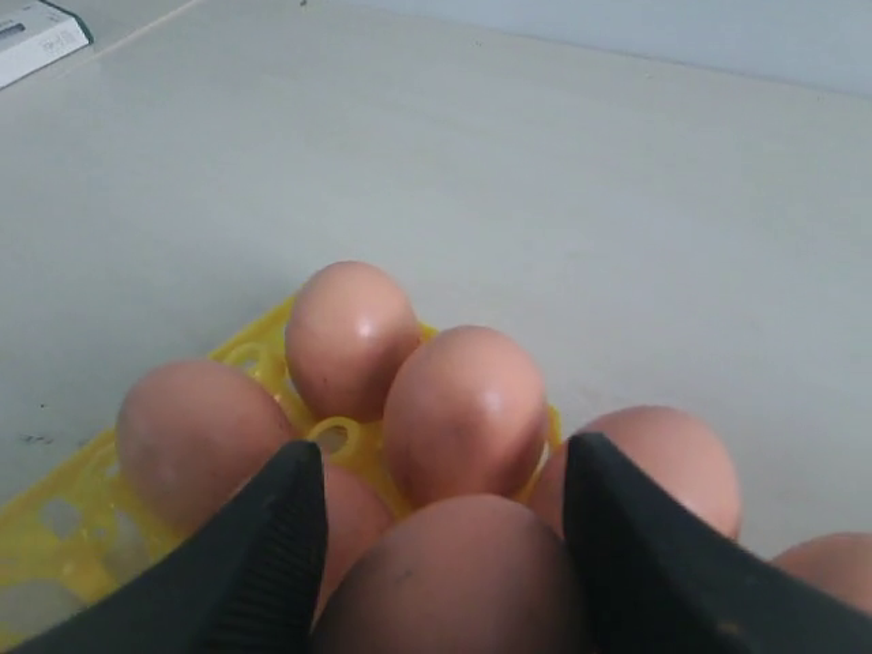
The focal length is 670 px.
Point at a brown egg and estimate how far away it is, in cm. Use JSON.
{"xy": [470, 575], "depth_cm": 9.0}
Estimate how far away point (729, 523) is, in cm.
13.3
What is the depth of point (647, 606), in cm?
8.0
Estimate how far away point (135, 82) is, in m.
0.507
